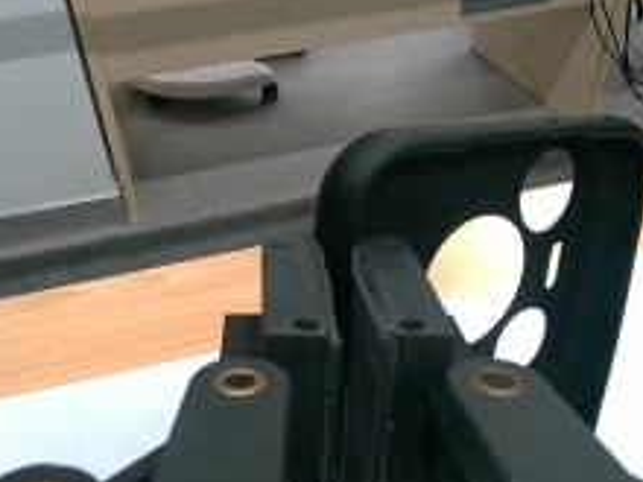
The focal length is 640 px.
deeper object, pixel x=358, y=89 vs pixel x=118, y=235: Pixel x=358, y=89.
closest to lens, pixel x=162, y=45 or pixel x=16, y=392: Pixel x=16, y=392.
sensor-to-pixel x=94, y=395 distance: 29 centimetres.
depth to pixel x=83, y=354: 33 centimetres.
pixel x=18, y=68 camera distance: 116 centimetres.
